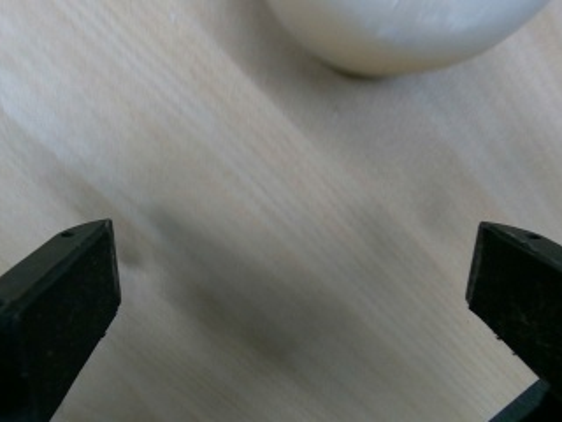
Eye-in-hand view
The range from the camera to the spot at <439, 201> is 119 millimetres.
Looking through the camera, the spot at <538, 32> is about 111 millimetres away.
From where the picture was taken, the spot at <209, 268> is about 113 millimetres away.
